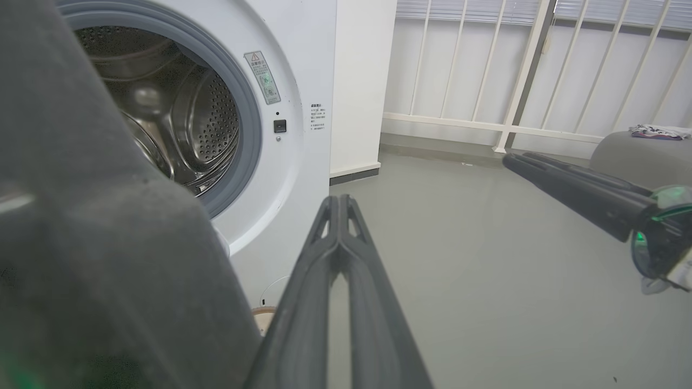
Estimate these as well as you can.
Say how much deeper the point at (556, 313) sits than the point at (108, 50).
=> roughly 0.146 meters
Say how much deeper the point at (530, 48) sits than the point at (416, 308).
=> roughly 0.922 meters
So how far away from us is the point at (523, 95) in this picture?
=> roughly 1.805 meters
What's the depth to the point at (299, 157)?
=> roughly 0.497 meters
How far into the scene is the point at (485, 161), counting from the camera?
=> roughly 1.767 meters
Can you estimate how far the point at (523, 95) is from the point at (299, 157)?
=> roughly 1.950 meters
